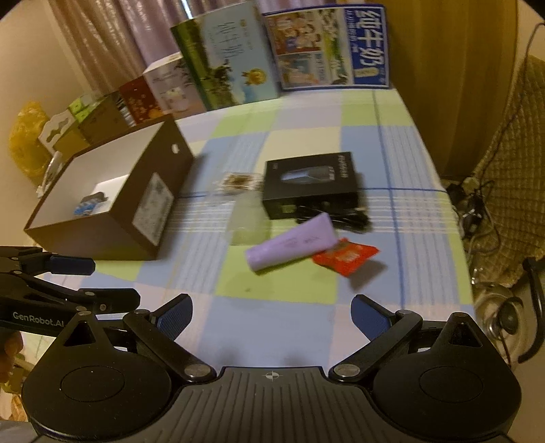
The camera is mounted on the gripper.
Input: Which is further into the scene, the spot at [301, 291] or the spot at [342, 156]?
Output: spot at [342, 156]
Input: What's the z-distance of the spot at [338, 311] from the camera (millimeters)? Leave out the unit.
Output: 257
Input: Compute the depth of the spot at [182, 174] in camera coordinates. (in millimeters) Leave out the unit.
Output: 448
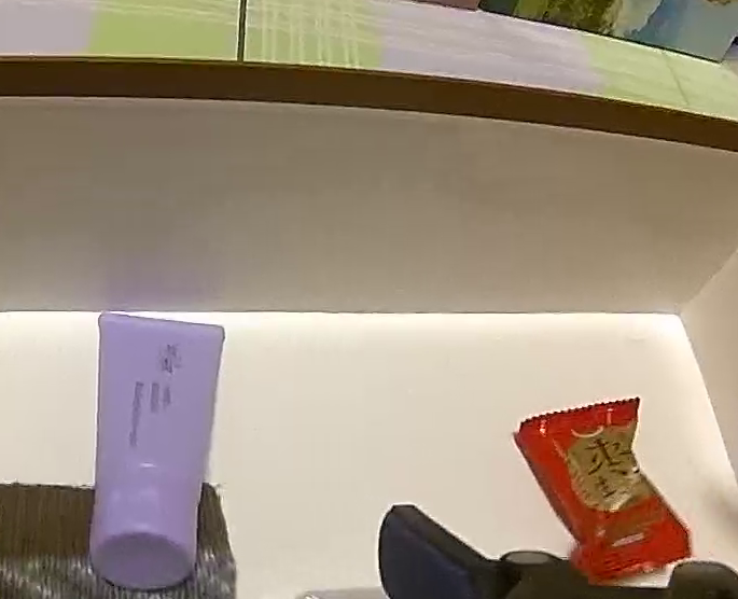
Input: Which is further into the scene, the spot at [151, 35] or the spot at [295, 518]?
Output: spot at [151, 35]
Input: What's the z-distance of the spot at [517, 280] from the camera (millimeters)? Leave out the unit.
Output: 309
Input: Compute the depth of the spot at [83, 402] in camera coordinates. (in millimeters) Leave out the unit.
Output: 256
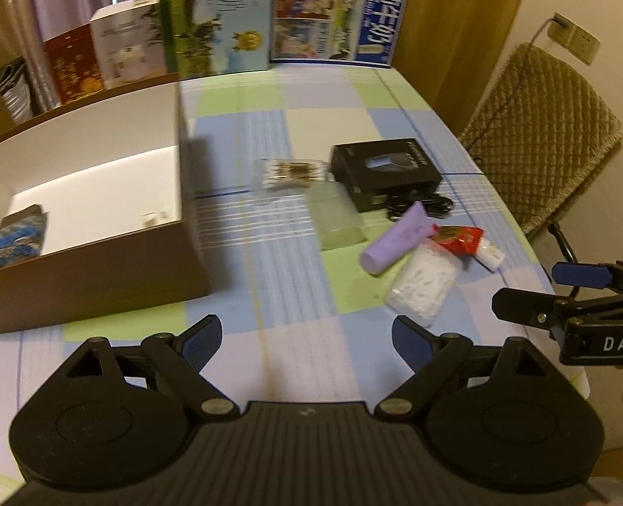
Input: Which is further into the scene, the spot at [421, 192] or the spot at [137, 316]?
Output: spot at [421, 192]
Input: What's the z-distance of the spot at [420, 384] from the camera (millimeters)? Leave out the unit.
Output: 68
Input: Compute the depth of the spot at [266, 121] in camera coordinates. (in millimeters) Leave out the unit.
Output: 436
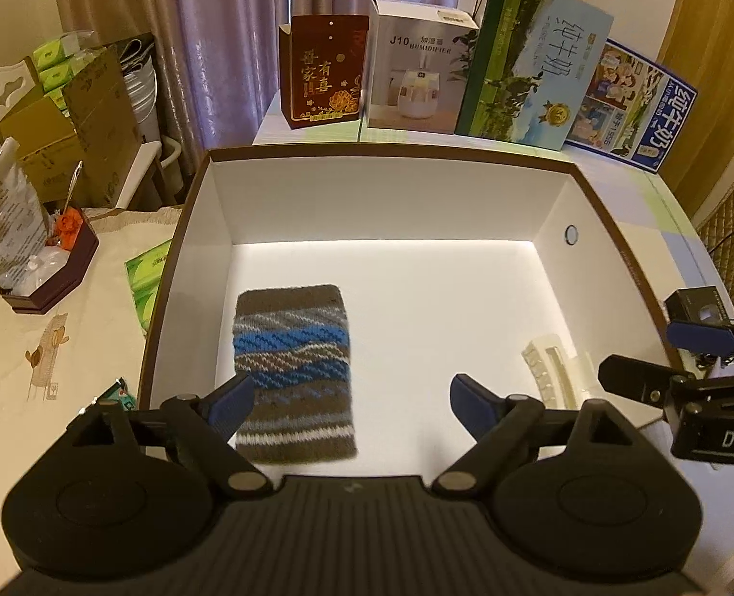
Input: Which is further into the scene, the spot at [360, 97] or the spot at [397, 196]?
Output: spot at [360, 97]
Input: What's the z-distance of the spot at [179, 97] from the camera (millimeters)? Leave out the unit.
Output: 1138
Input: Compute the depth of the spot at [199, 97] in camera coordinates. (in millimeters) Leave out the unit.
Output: 1193
